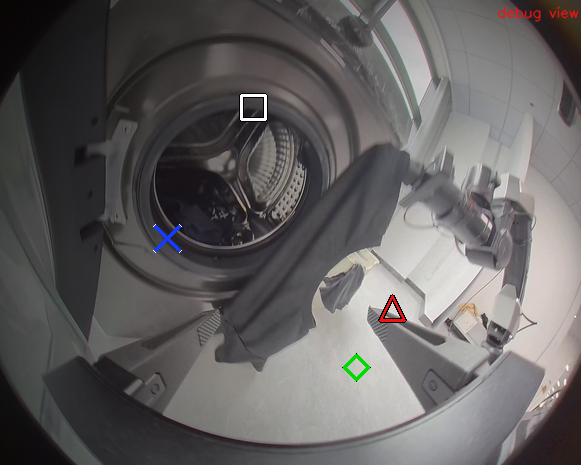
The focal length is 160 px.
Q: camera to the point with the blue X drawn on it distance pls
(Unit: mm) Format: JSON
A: {"answer_mm": 226}
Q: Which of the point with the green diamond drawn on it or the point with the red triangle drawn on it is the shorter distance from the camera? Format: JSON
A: {"answer": "point with the green diamond drawn on it"}
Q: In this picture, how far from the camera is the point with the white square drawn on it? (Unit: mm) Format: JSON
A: {"answer_mm": 156}
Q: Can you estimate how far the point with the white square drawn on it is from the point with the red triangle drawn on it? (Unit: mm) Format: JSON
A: {"answer_mm": 1693}
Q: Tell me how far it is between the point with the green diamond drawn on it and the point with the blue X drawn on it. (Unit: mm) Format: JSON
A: {"answer_mm": 859}
